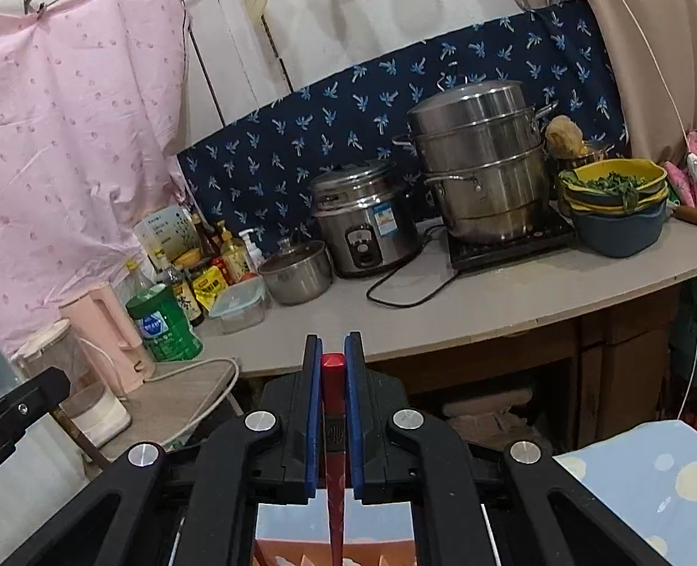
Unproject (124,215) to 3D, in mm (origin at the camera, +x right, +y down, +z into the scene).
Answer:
(-686, -196, 1004)

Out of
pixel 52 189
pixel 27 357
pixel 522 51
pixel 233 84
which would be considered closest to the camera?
pixel 27 357

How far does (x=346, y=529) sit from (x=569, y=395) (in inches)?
26.70

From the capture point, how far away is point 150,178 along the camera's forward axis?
107.0cm

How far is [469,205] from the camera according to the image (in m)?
0.732

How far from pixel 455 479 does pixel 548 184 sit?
2.697 feet

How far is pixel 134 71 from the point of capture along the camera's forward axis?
0.932m

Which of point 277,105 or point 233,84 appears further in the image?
point 233,84

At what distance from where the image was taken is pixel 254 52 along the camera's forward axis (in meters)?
1.081

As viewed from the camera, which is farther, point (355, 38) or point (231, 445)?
point (355, 38)

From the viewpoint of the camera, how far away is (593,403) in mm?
767

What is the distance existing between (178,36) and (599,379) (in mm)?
1661

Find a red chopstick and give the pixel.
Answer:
[333,490]

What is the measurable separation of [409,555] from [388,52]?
109.6 cm

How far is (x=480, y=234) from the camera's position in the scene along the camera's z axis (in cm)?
76.4

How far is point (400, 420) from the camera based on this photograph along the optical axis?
76mm

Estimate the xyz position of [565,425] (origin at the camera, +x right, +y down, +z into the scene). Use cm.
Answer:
(58.7, 39.6, 85.2)

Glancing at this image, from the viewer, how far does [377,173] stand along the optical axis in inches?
34.39
